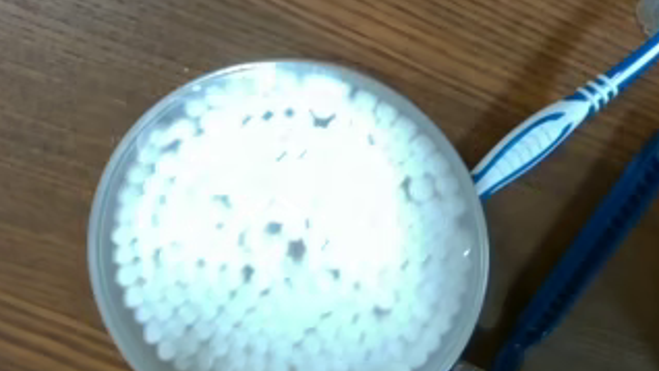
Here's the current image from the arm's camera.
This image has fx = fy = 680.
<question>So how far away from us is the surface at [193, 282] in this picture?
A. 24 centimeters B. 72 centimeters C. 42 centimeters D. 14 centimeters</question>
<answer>D. 14 centimeters</answer>
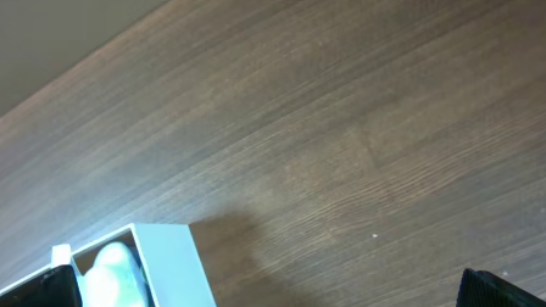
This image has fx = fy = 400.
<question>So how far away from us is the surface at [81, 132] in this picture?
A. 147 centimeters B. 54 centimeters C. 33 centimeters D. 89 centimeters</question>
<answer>B. 54 centimeters</answer>
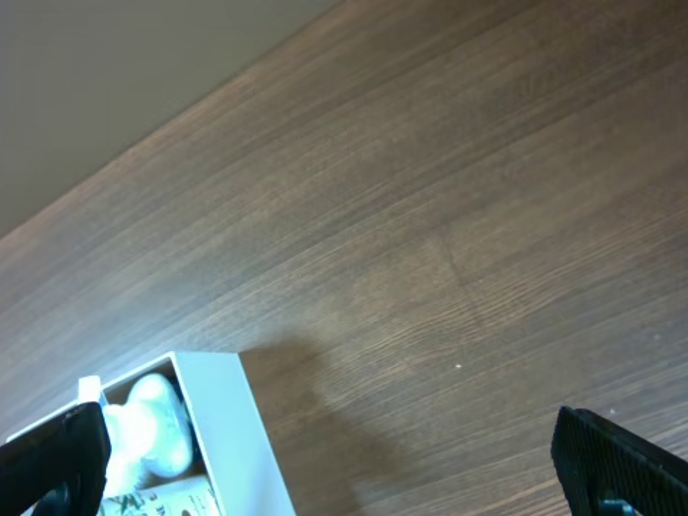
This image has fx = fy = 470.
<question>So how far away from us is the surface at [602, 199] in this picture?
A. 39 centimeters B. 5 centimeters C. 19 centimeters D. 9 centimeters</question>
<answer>A. 39 centimeters</answer>
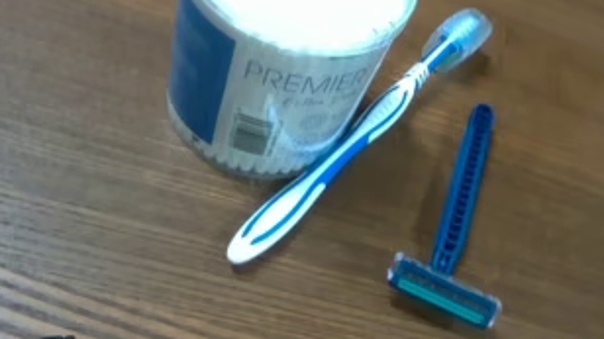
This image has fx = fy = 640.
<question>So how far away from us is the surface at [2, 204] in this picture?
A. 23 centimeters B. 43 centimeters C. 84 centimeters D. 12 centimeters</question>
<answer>A. 23 centimeters</answer>
